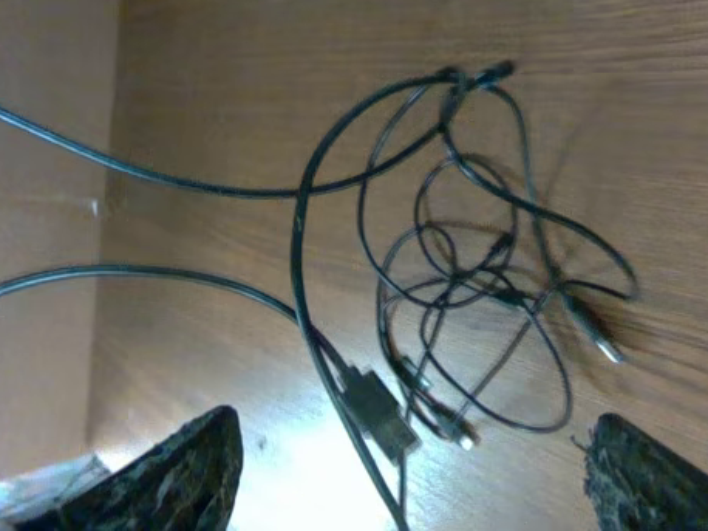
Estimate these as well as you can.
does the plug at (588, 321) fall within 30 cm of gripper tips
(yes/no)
Yes
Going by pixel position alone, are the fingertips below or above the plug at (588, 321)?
Below
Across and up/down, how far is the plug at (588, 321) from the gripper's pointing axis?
10.0 cm right; 9.3 cm down
